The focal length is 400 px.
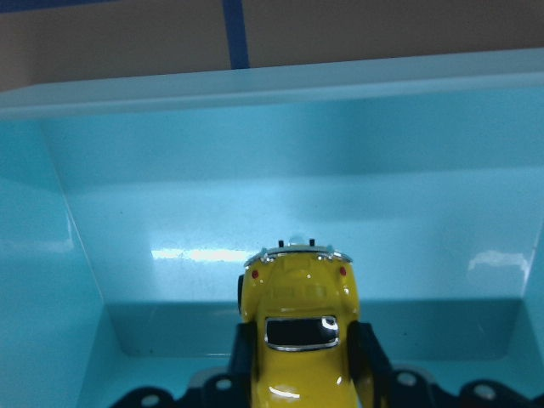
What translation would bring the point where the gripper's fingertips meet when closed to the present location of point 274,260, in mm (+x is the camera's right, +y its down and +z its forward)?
(-11, -34, 5)

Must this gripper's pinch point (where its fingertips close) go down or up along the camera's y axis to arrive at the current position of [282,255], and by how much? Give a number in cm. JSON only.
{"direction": "up", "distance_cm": 3.6}

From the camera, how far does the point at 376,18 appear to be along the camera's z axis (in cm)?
19.8

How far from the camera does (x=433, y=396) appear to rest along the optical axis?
11.2 cm

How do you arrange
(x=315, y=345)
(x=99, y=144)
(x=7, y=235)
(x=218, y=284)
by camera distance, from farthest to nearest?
(x=218, y=284)
(x=99, y=144)
(x=7, y=235)
(x=315, y=345)

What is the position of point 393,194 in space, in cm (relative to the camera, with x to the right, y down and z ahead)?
(7.2, -0.6, 23.8)

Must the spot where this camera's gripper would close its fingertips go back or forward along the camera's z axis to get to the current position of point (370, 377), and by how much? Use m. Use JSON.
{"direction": "back", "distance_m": 0.038}

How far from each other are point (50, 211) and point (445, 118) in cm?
23.9

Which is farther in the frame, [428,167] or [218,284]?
[218,284]

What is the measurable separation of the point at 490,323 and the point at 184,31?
10.74 inches

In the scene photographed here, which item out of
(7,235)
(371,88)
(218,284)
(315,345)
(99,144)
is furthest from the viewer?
(218,284)

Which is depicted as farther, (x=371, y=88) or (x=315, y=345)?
(x=315, y=345)

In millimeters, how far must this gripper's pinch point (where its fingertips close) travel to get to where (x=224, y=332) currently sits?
155

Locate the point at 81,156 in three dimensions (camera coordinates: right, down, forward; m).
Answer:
(-0.118, -0.029, 0.242)

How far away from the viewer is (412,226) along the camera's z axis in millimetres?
247

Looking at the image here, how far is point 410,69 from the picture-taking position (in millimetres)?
169

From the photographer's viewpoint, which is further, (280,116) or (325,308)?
(280,116)

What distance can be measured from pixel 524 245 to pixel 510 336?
75mm

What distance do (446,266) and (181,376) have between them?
8.33 inches

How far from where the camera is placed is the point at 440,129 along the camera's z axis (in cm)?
21.8

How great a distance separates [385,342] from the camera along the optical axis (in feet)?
0.956

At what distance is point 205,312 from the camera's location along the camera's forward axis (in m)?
0.294

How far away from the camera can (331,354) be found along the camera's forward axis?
14.8 cm

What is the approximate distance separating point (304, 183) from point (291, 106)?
0.154 ft

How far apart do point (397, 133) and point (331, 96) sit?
4.06 inches

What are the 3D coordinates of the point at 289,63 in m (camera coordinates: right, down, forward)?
(0.008, -0.075, 0.211)

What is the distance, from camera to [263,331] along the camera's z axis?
15.0 cm
